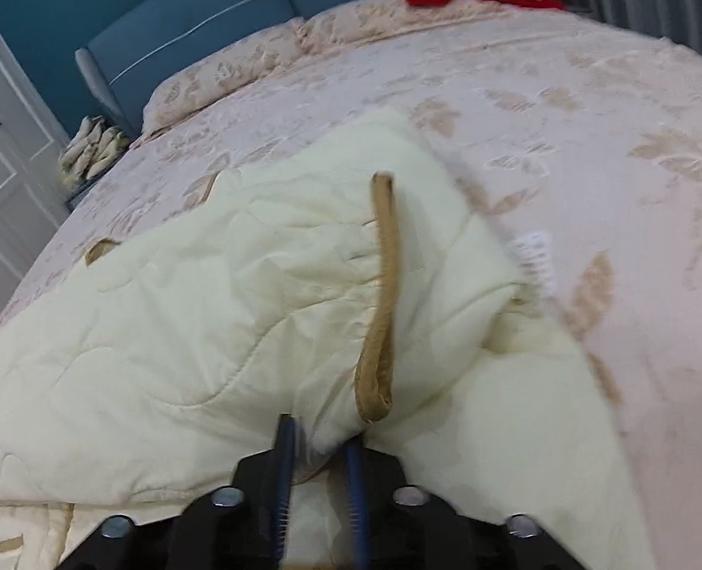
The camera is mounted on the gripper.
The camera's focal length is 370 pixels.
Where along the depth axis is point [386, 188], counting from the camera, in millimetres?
141 millimetres

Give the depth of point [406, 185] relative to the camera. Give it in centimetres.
16.4 centimetres

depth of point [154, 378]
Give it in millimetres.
123 millimetres

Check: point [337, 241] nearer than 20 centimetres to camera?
yes

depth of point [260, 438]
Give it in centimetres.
11.3 centimetres

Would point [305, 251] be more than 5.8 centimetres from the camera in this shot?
yes

